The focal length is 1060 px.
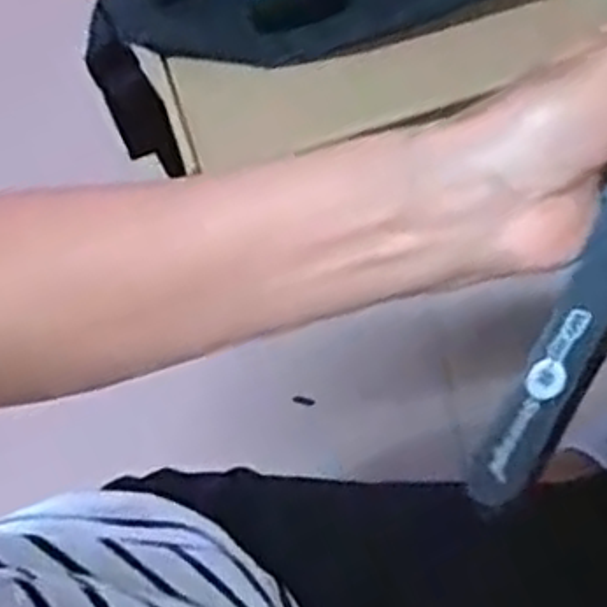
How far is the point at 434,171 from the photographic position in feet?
1.013

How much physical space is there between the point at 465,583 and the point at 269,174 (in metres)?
0.326

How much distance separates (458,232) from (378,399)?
2.196 ft

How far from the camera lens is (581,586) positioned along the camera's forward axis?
1.839ft

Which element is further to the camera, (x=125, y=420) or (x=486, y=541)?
(x=125, y=420)

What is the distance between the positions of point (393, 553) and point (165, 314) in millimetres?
285

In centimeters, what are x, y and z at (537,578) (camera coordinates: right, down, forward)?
(12.7, 14.8, 56.5)

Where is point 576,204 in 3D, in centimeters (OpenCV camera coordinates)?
(8.3, -3.0, 31.5)

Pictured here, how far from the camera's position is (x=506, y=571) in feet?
1.870

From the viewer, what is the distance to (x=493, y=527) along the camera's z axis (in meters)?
0.571

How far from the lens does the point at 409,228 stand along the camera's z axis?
315 millimetres

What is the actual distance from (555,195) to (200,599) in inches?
9.69

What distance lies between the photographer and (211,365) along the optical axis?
38.25 inches

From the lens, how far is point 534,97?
0.979 feet

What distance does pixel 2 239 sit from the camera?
0.334 m

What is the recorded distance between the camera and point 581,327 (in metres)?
0.320

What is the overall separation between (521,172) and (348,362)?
0.672 m

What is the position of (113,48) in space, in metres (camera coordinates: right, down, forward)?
(-0.112, -0.153, 0.657)
